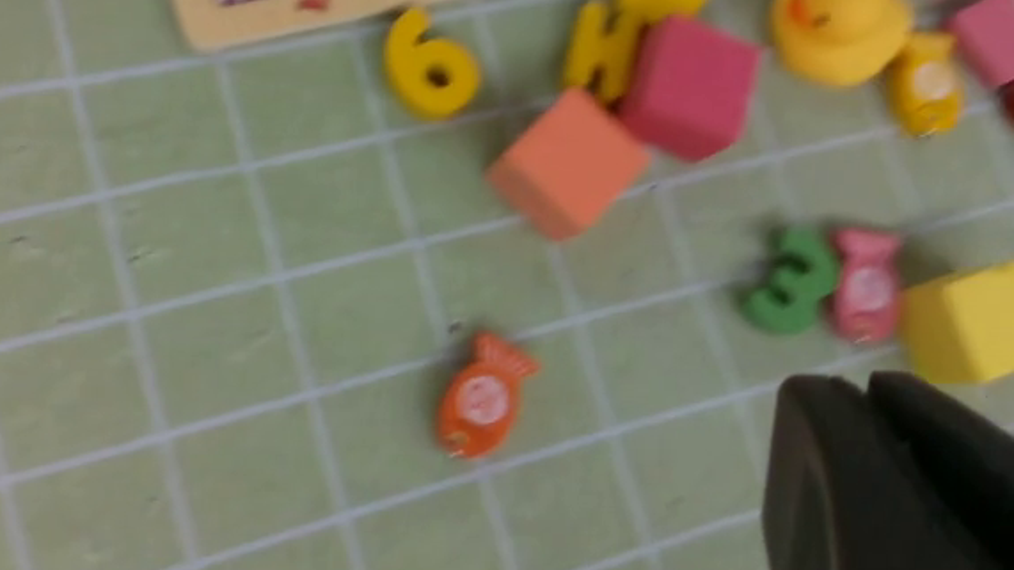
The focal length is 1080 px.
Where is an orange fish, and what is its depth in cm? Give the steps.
Position in the image: (483, 396)
Edges: (457, 455), (511, 345)
Size in the image = sqrt((511 - 457)^2 + (455 - 345)^2) = 123 px
Physical size: about 4.1 cm
Distance from the camera = focal length * physical size / size in the image = 1080 * 4.1 / 123 = 36.0 cm
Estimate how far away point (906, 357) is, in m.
0.410
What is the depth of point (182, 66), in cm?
37.8
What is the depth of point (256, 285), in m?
0.364
